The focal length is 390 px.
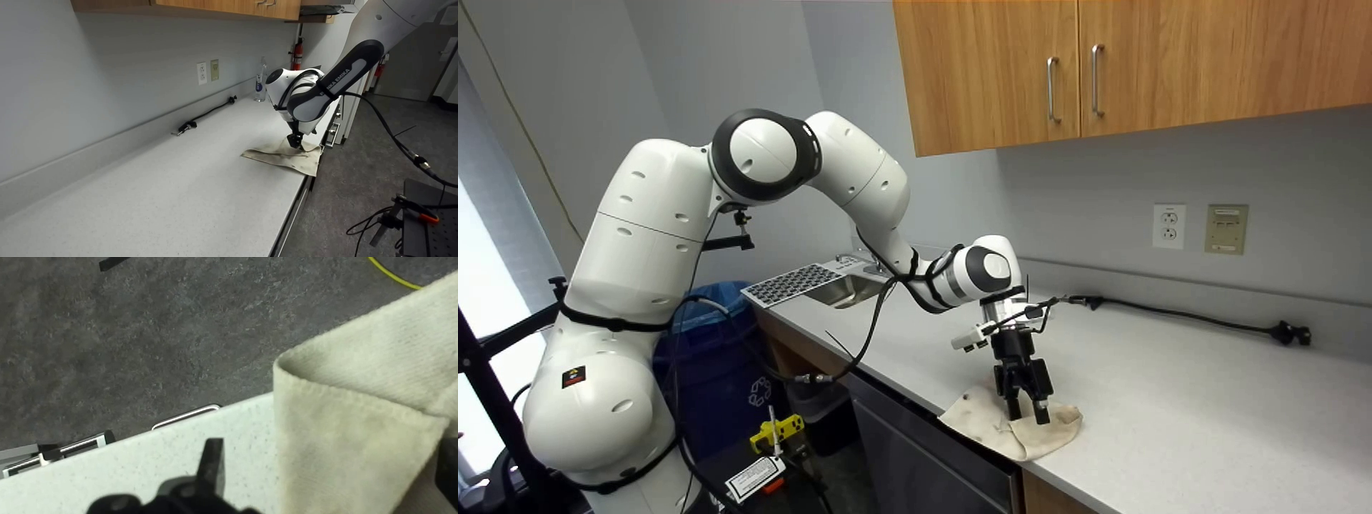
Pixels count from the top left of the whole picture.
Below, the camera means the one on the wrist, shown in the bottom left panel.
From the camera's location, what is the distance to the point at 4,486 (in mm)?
403

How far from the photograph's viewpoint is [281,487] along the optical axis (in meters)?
0.217

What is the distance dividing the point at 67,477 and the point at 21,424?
195.7cm

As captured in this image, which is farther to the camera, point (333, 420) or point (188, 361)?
point (188, 361)

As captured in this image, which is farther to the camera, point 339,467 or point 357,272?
point 357,272

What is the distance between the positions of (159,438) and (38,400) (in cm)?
190.4

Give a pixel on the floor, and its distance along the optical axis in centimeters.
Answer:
(68, 324), 178.9 centimeters

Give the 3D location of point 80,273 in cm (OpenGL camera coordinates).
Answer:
(-61.8, 47.0, -171.6)

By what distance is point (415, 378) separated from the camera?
17.3 centimetres

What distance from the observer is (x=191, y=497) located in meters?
0.112

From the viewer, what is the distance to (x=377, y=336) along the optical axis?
179 millimetres

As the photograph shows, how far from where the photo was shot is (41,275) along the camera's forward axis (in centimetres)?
187.6

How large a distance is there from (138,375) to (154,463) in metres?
1.342

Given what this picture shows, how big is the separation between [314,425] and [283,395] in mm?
23

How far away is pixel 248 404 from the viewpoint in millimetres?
227

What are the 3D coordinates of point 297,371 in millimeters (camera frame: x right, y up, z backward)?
(35, 7, -201)

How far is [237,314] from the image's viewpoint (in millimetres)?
1300

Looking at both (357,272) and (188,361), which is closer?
(357,272)
